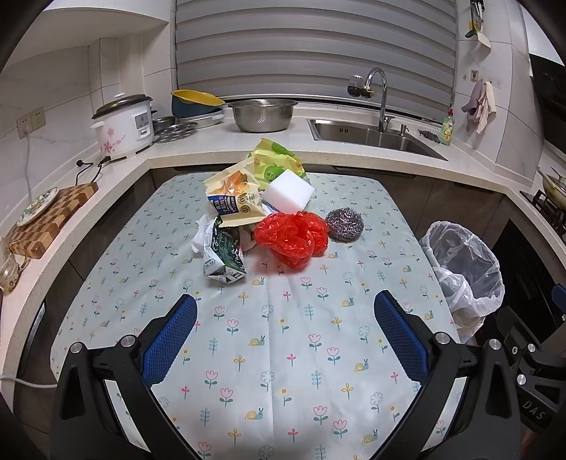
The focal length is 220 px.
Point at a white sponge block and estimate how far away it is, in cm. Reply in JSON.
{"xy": [288, 193], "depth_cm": 35.2}
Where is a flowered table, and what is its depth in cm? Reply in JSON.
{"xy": [283, 354], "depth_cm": 23.6}
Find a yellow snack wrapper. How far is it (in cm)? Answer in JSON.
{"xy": [233, 193], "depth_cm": 34.4}
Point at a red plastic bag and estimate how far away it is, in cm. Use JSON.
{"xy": [291, 237], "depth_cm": 29.9}
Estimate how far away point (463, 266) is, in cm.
43.7
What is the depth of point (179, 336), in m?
0.088
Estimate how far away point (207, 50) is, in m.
0.810
